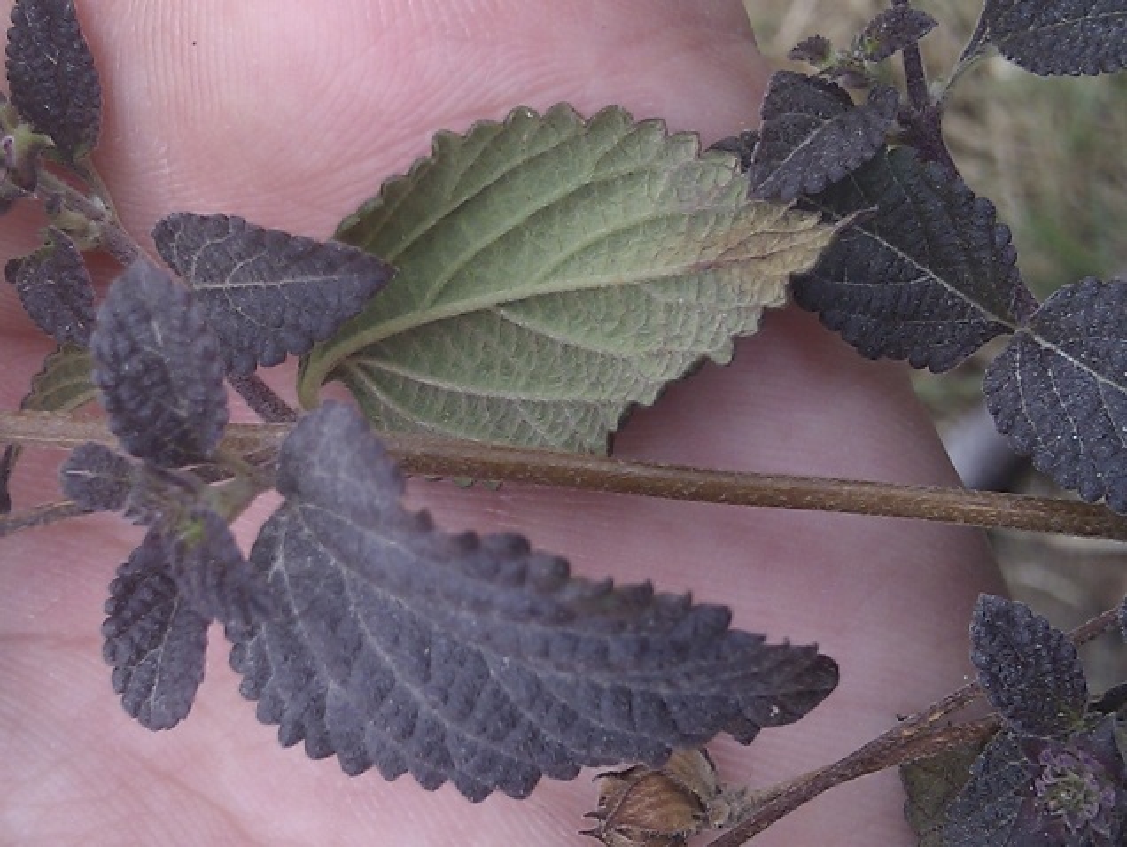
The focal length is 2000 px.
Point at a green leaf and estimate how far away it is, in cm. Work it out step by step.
Pixel: (555, 277)
Edge pixels: (305, 362), (816, 218)
Size in the image = √((816 - 305)² + (362 - 218)²) = 531 px
Actual size ≈ 3.7 cm
Depth = focal length × actual size / size in the image = 2000 × 3.7 / 531 = 13.9 cm
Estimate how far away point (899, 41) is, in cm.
13.5
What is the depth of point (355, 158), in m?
0.159
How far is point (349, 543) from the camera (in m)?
0.112
